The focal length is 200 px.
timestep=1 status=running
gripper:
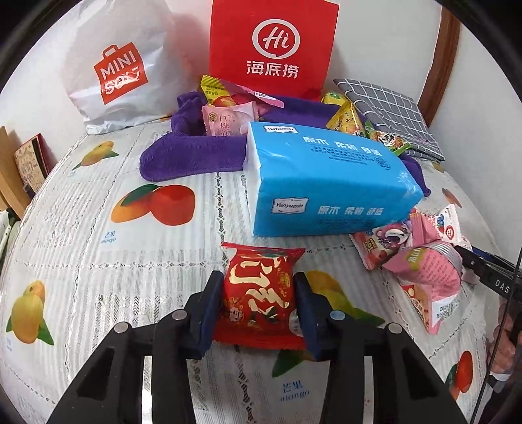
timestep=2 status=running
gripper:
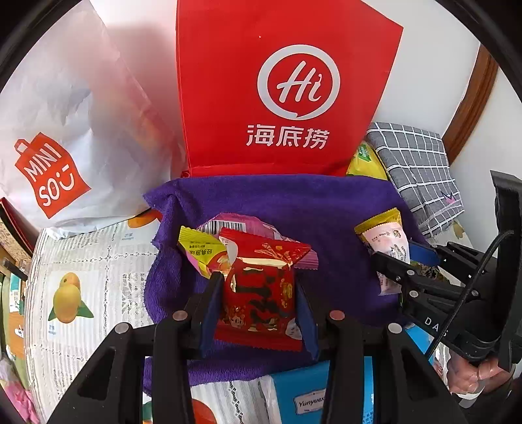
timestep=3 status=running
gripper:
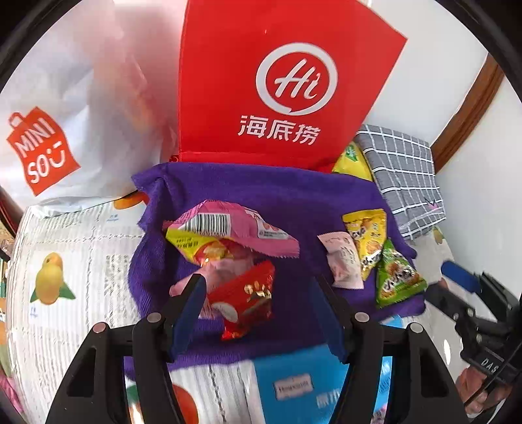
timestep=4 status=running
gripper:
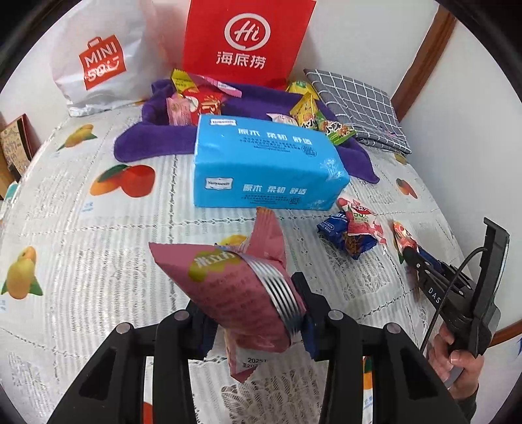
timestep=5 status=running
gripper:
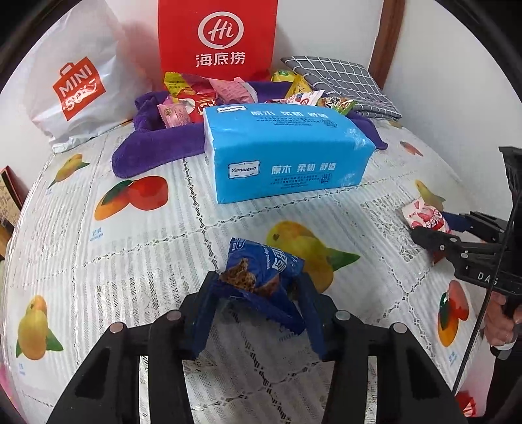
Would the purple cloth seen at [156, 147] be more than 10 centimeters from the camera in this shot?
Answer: Yes
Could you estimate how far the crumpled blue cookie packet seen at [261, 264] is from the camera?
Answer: Around 11.5 centimeters
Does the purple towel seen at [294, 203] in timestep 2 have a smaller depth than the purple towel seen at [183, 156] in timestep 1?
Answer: No
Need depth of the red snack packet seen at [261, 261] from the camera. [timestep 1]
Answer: Around 10.8 centimeters
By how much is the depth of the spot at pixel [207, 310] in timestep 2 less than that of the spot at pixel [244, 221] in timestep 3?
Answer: 7.4 centimeters
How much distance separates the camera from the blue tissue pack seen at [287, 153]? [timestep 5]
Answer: Around 14.7 centimeters
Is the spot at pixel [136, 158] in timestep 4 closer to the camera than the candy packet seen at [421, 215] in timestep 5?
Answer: No
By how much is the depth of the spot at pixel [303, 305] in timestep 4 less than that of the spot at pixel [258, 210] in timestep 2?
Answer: 16.1 centimeters
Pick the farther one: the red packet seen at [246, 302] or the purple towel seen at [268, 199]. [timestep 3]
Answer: The purple towel
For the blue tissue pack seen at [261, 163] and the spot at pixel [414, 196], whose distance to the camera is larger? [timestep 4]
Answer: The spot at pixel [414, 196]
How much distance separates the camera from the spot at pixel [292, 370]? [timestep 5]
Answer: Around 9.2 centimeters
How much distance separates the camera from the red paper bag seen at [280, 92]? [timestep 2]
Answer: Around 15.7 centimeters
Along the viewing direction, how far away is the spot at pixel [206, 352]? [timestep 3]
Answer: Around 12.5 centimeters
